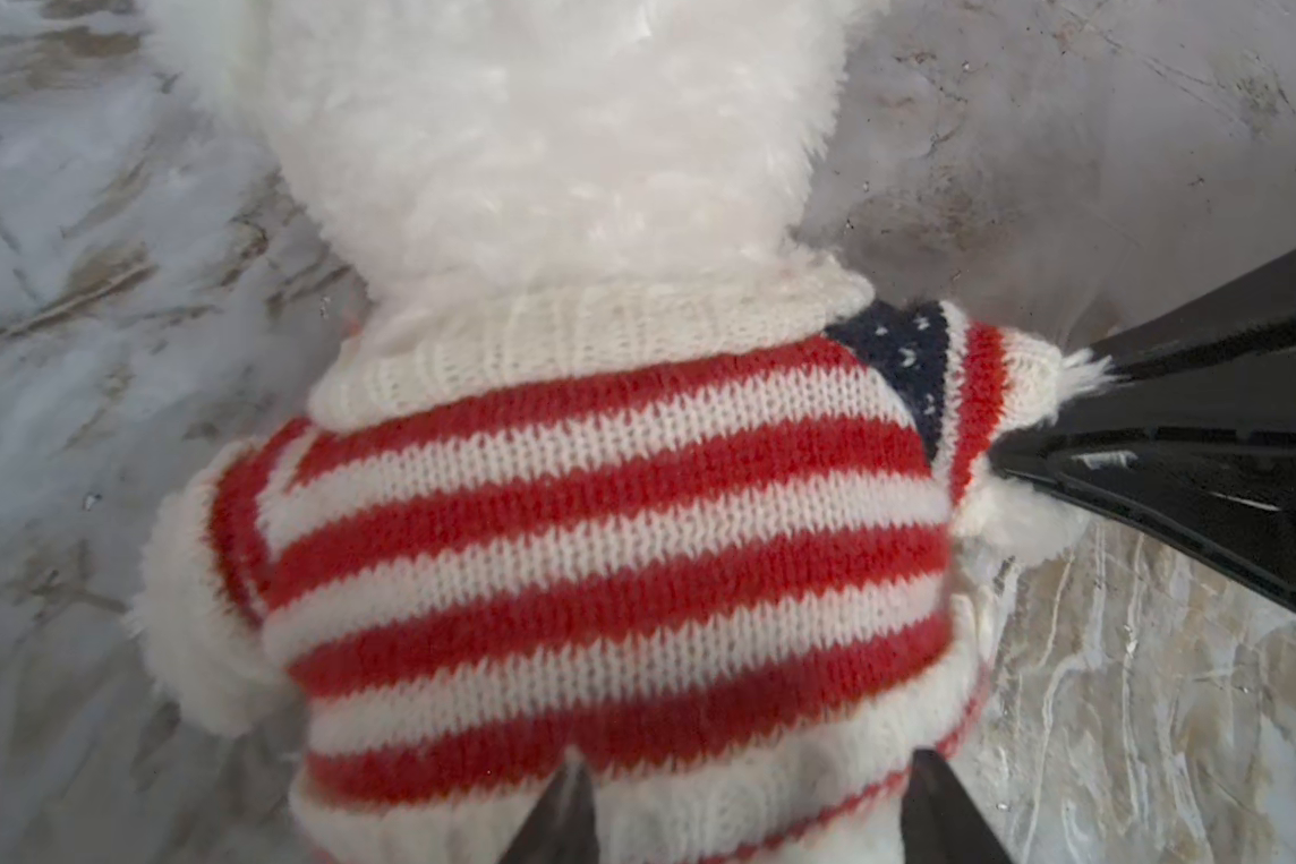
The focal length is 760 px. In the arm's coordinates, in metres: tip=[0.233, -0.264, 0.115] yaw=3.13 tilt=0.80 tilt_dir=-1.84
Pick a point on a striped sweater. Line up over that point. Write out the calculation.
Striped sweater: pixel (594, 522)
Spot straight below the gripper: (716, 790)
Gap right in the image ≈ -0.019 m
Gap up in the image ≈ 0.034 m
Image right, in the arm's axes = (cos(yaw), sin(yaw)) = (cos(3.13), sin(3.13)) = (-1.000, 0.012)
Image up, in the arm's axes = (-sin(yaw), cos(yaw)) = (-0.012, -1.000)
Move = gap right × image right + gap up × image up = -0.019 × (-1.000, 0.012) + 0.034 × (-0.012, -1.000) = (0.019, -0.034) m
Goal = tip + move = (0.233, -0.264) + (0.019, -0.034) = (0.252, -0.298) m
Distance to move = √(0.019² + (-0.034)²) = 0.039 m
Already lined up (within 0.02 m)? 0.039 ≥ 0.02, so no
